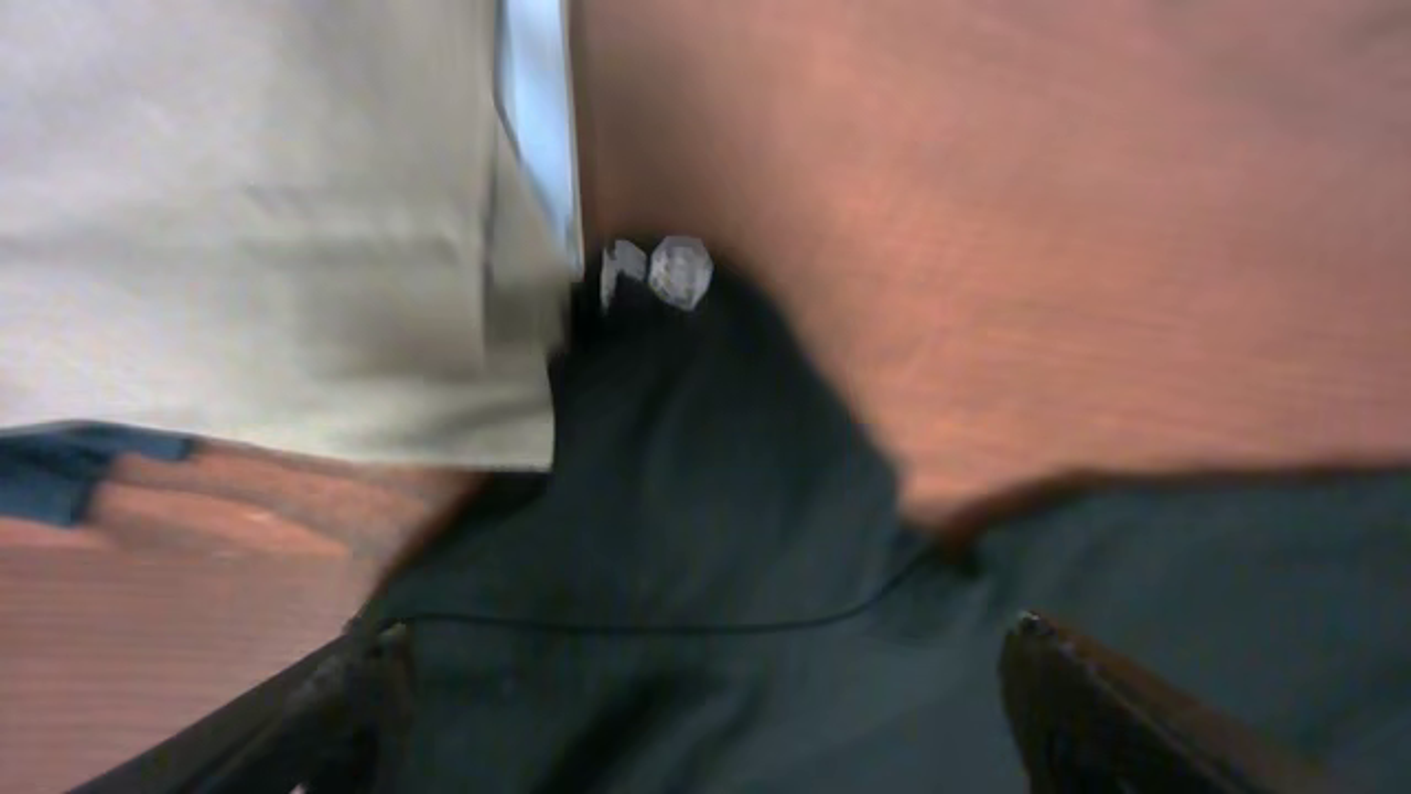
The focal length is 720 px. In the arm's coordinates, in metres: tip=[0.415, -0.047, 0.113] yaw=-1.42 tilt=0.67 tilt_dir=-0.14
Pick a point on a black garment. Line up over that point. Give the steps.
Black garment: pixel (693, 629)
Where the gripper would land: (620, 586)
Error right in the image ≈ 0.021 m
Error up in the image ≈ -0.012 m
Image right, in the arm's axes = (cos(yaw), sin(yaw)) = (cos(-1.42), sin(-1.42)) = (0.150, -0.989)
Image up, in the arm's axes = (-sin(yaw), cos(yaw)) = (0.989, 0.150)
Move = error right × image right + error up × image up = 0.021 × (0.150, -0.989) + (-0.012) × (0.989, 0.150) = (-0.009, -0.023) m
Goal = tip + move = (0.415, -0.047) + (-0.009, -0.023) = (0.406, -0.070) m
Length of the move = √((-0.009)² + (-0.023)²) = 0.025 m
Lined up before the move (within 0.02 m)? 0.025 ≥ 0.02, so no
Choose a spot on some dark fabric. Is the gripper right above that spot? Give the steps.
Dark fabric: pixel (56, 462)
Where the gripper would land: (620, 586)
Error right in the image ≈ -0.144 m
Error up in the image ≈ 0.032 m
Image right, in the arm's axes = (cos(yaw), sin(yaw)) = (cos(-1.42), sin(-1.42)) = (0.150, -0.989)
Image up, in the arm's axes = (-sin(yaw), cos(yaw)) = (0.989, 0.150)
Move = error right × image right + error up × image up = -0.144 × (0.150, -0.989) + 0.032 × (0.989, 0.150) = (0.010, 0.147) m
Goal = tip + move = (0.415, -0.047) + (0.010, 0.147) = (0.425, 0.100) m
Length of the move = √(0.010² + 0.147²) = 0.147 m
Lined up (within 0.02 m)? 0.147 ≥ 0.02, so no
